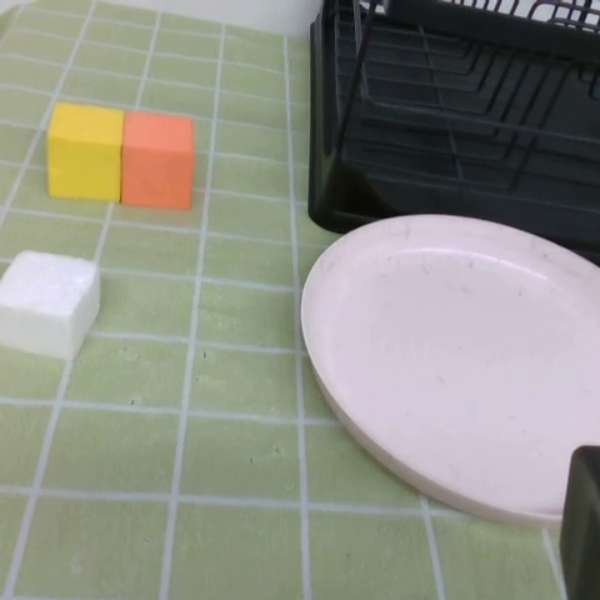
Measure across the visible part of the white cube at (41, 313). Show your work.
Physical size ≈ 4.2 cm
Endpoints: (33, 352), (54, 256)
Size in the image = √((54 - 33)² + (352 - 256)²) = 98 px
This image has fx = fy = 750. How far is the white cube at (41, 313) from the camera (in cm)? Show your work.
Depth = focal length · physical size / size in the image = 750 · 4.2 / 98 = 32.1 cm
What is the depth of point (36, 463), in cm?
28.5
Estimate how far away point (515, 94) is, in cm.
54.8
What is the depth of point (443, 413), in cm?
34.2
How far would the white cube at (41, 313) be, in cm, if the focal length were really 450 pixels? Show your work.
Depth = focal length · physical size / size in the image = 450 · 4.2 / 98 = 19.3 cm
